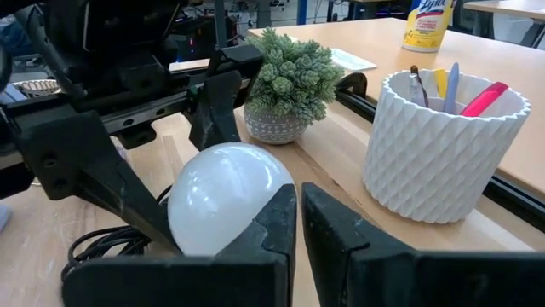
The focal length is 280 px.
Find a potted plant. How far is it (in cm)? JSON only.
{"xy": [292, 92], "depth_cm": 32.3}
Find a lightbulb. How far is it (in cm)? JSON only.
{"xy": [230, 180], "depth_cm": 12.6}
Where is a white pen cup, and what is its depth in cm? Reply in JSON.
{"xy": [436, 150], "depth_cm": 22.3}
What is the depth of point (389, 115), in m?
0.25
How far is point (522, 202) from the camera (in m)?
0.28
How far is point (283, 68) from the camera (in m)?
0.32
